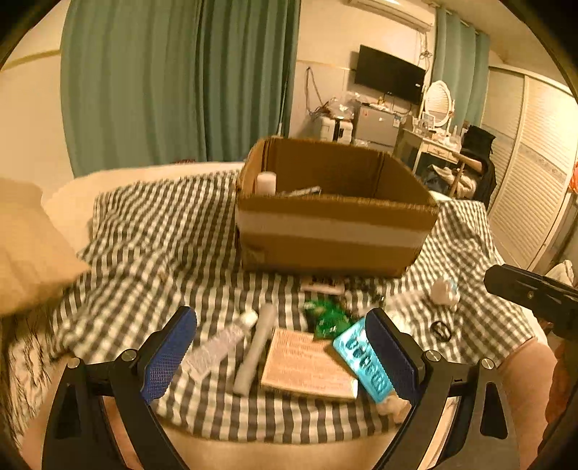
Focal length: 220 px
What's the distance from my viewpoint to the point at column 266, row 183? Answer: 36.2cm.
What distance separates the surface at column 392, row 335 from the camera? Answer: 8.3cm.
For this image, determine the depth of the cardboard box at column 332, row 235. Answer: 26.8cm.
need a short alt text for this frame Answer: Open cardboard box and small items on a bed
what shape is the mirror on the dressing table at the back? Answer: The mirror is oval.
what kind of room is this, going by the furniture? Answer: It looks like a bedroom, with a bed, curtains and a dressing table.
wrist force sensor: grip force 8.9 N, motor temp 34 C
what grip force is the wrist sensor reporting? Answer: 8.9 N
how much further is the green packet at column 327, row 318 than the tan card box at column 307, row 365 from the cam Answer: 4.9cm.
